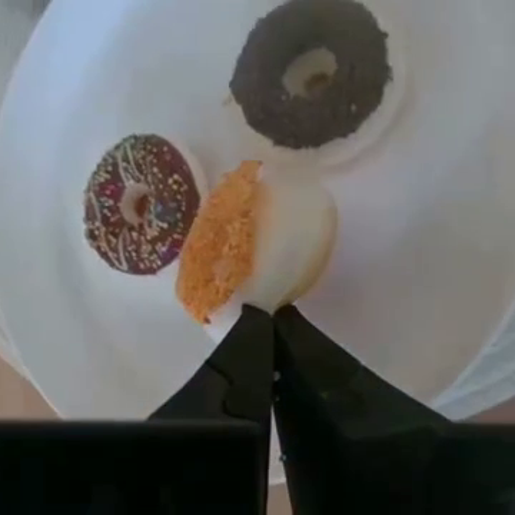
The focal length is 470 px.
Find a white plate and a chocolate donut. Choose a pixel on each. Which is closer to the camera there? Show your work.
White plate: pixel (444, 195), depth ≈ 12.2 cm
Chocolate donut: pixel (140, 190), depth ≈ 15.3 cm
Comparison: 12.2 < 15.3
Answer: white plate
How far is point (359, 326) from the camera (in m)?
0.126
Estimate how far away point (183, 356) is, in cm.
14.9
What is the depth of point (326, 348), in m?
0.081
